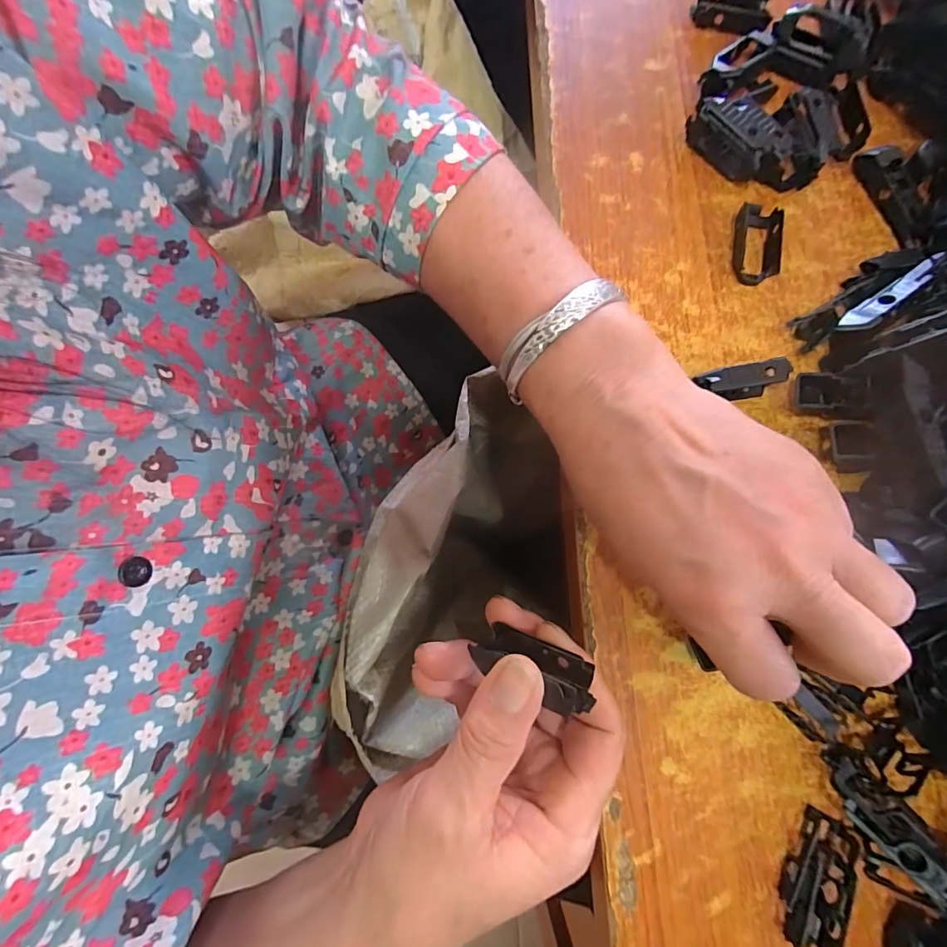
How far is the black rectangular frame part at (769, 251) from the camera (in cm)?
27.3
